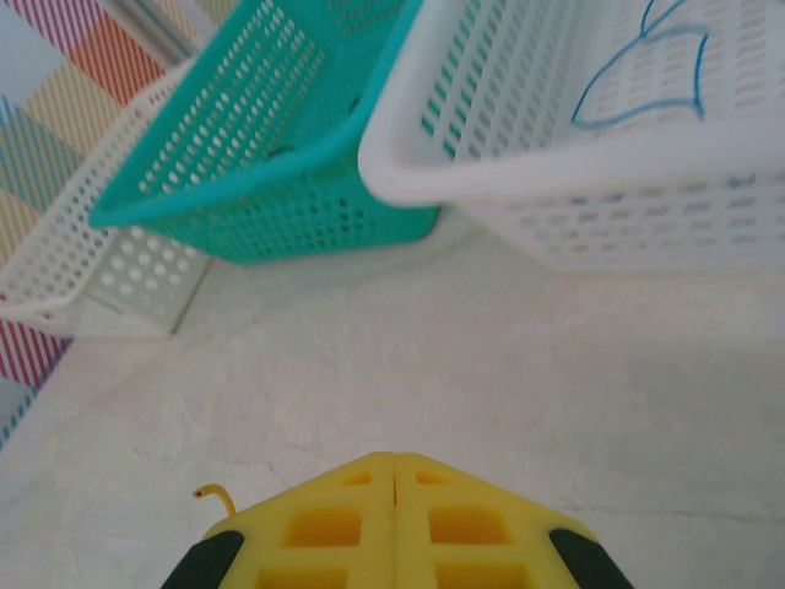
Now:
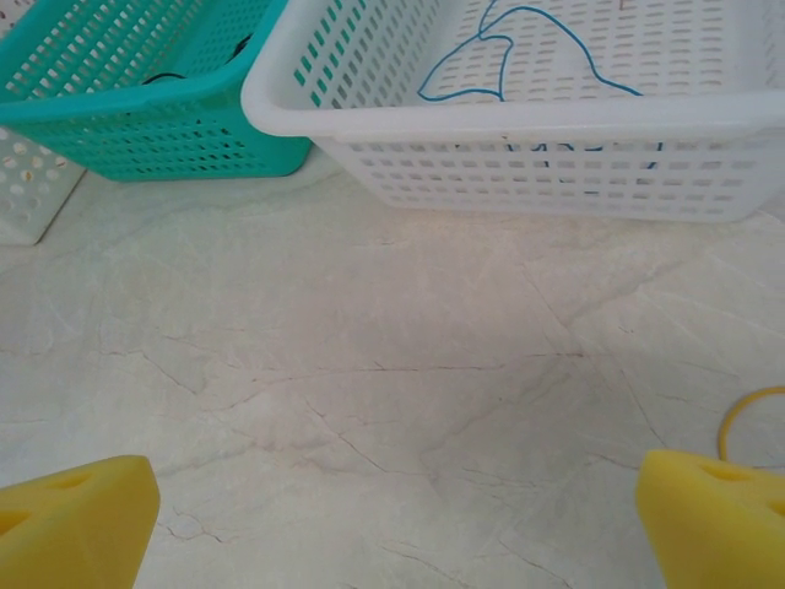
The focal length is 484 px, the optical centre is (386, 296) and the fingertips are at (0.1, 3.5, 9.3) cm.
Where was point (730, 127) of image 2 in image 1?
out of view
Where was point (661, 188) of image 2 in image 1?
out of view
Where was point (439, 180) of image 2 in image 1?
[628, 235]
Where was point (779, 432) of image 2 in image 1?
out of view
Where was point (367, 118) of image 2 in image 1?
[524, 169]
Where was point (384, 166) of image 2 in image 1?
[551, 225]
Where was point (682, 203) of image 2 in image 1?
out of view
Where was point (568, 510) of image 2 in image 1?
out of view
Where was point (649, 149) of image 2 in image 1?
out of view
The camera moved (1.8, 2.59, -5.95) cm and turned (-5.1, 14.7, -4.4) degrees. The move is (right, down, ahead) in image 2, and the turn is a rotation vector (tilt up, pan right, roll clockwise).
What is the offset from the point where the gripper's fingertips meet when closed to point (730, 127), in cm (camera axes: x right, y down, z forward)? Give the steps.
Same point in image 1: out of view, so can't triangulate
Depth ≈ 14.0 cm
Right of the camera ≈ 10.1 cm
Down from the camera ≈ -5.0 cm
From the fingertips = (right, down, depth) - fingertips = (10.1, -5.0, 14.0) - (0.1, 3.5, 9.3) = (10.0, -8.5, 4.7) cm
Between the fingers? no
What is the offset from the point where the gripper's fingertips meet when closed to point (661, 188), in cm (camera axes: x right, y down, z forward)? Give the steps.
Same point in image 1: out of view, so can't triangulate
Depth ≈ 20.5 cm
Right of the camera ≈ 11.8 cm
Down from the camera ≈ -4.6 cm
From the fingertips = (right, down, depth) - fingertips = (11.8, -4.6, 20.5) - (0.1, 3.5, 9.3) = (11.7, -8.1, 11.2) cm
Between the fingers? no
